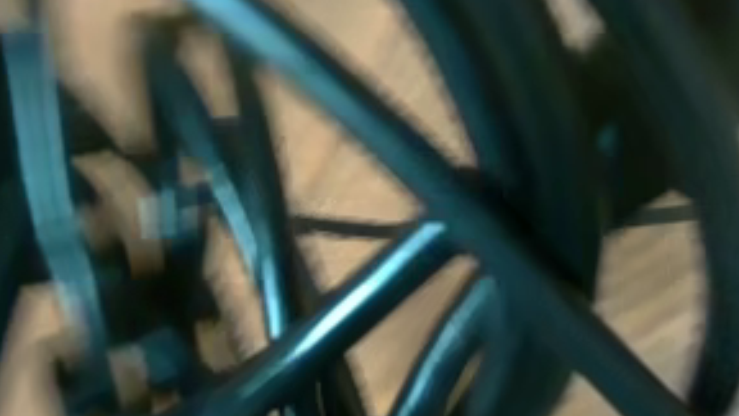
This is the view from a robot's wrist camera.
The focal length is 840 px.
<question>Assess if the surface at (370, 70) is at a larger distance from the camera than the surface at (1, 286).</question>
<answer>Yep.</answer>
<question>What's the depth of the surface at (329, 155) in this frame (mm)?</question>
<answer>361 millimetres.</answer>
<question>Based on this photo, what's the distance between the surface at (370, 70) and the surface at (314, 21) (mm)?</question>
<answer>41 millimetres.</answer>
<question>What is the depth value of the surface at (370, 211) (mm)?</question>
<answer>345 millimetres.</answer>
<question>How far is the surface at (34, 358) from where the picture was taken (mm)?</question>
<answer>606 millimetres.</answer>
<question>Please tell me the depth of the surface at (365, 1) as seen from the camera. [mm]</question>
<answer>341 millimetres.</answer>
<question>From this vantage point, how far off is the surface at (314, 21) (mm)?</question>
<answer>364 millimetres.</answer>
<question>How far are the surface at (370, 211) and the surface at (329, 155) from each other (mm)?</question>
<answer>34 millimetres.</answer>
